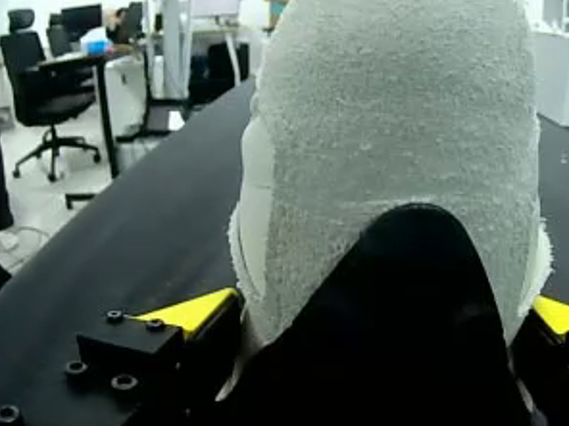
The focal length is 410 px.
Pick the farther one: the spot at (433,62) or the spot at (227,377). The spot at (227,377)
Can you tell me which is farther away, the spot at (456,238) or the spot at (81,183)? The spot at (81,183)
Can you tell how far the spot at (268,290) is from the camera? Roughly 8.7cm
